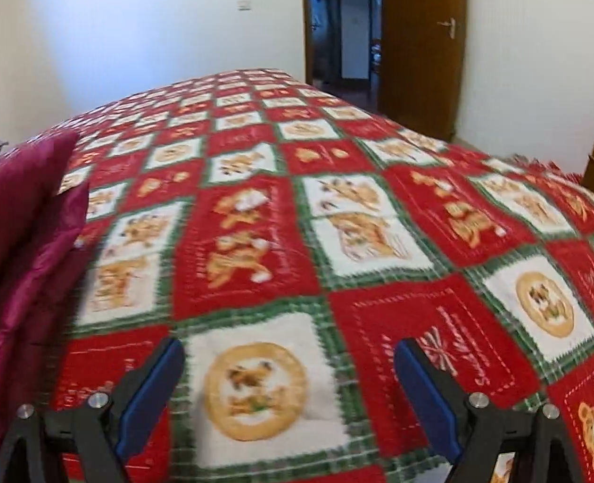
Tell me how far it is between the surface at (302,294) and the surface at (487,170).
a. 160 millimetres
b. 318 millimetres
b.
How far apart, point to point, are the surface at (308,129) and the surface at (488,316)?
a. 1188 millimetres
b. 641 millimetres
c. 346 millimetres
c.
Which is nearer in depth, the surface at (302,294) or the surface at (98,227)?
a. the surface at (302,294)
b. the surface at (98,227)
a.
How far away does the surface at (487,170) sit from the point where this was shot?
a. 316 millimetres
b. 1018 millimetres
c. 567 millimetres
d. 176 millimetres
a.
The surface at (308,129): more than 200 millimetres from the lens or not?
a. No
b. Yes
b.
Depth to the surface at (390,128), please.
a. 935 millimetres
b. 427 millimetres
b.
